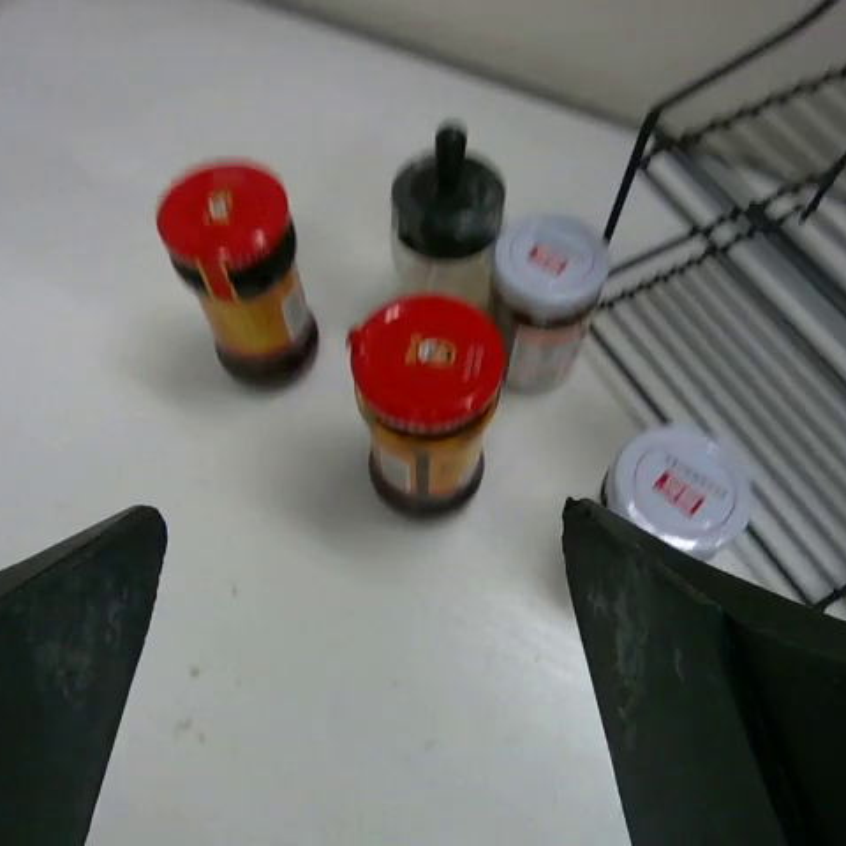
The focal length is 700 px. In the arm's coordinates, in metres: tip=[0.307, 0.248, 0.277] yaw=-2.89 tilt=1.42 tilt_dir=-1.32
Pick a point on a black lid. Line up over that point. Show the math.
Black lid: at (445, 196)
Spot straight below the gripper: (402, 710)
Offset right in the picture ≈ 0.032 m
Offset up in the picture ≈ 0.231 m
Picture right, in the arm's axes = (cos(yaw), sin(yaw)) = (cos(-2.89), sin(-2.89)) = (-0.969, -0.249)
Picture up, in the arm's axes = (-sin(yaw), cos(yaw)) = (0.249, -0.969)
Move = offset right * picture right + offset up * picture up = 0.032 * (-0.969, -0.249) + 0.231 * (0.249, -0.969) = (0.027, -0.232) m
Goal = tip + move = (0.307, 0.248) + (0.027, -0.232) = (0.334, 0.016) m
Distance to move = sqrt(0.027^2 + (-0.232)^2) = 0.234 m
Already lined up (within 0.02 m)? 0.234 >= 0.02, so no
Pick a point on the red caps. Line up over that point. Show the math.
Red caps: at (228, 219)
Spot straight below the gripper: (402, 710)
Offset right in the picture ≈ -0.074 m
Offset up in the picture ≈ 0.199 m
Picture right, in the arm's axes = (cos(yaw), sin(yaw)) = (cos(-2.89), sin(-2.89)) = (-0.969, -0.249)
Picture up, in the arm's axes = (-sin(yaw), cos(yaw)) = (0.249, -0.969)
Move = offset right * picture right + offset up * picture up = -0.074 * (-0.969, -0.249) + 0.199 * (0.249, -0.969) = (0.121, -0.174) m
Goal = tip + move = (0.307, 0.248) + (0.121, -0.174) = (0.428, 0.074) m
Distance to move = sqrt(0.121^2 + (-0.174)^2) = 0.212 m
Already lined up (within 0.02 m)? 0.212 >= 0.02, so no
